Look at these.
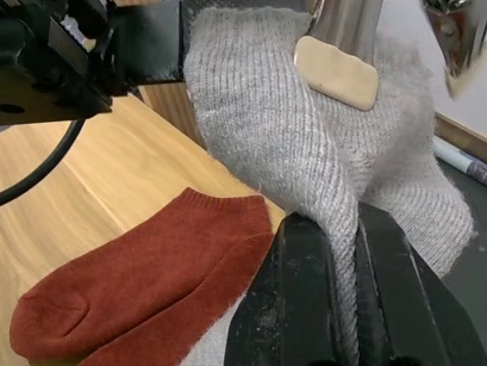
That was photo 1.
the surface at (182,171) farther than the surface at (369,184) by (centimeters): 31.8
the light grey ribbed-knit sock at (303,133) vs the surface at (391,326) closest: surface at (391,326)
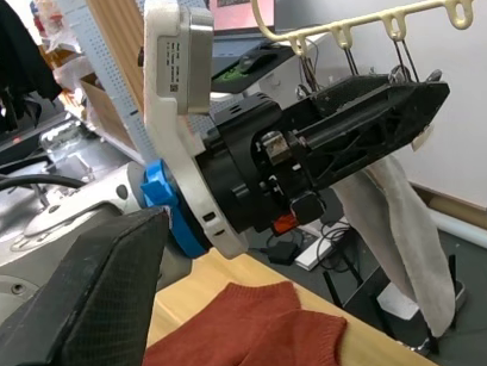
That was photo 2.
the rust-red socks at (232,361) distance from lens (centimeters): 39.3
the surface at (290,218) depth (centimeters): 21.4
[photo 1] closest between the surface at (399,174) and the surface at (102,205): surface at (399,174)
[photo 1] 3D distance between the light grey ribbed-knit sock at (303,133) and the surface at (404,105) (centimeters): 3.4
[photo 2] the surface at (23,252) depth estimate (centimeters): 20.4
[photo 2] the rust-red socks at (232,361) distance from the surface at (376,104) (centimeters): 27.4
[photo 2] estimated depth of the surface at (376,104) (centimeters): 19.9
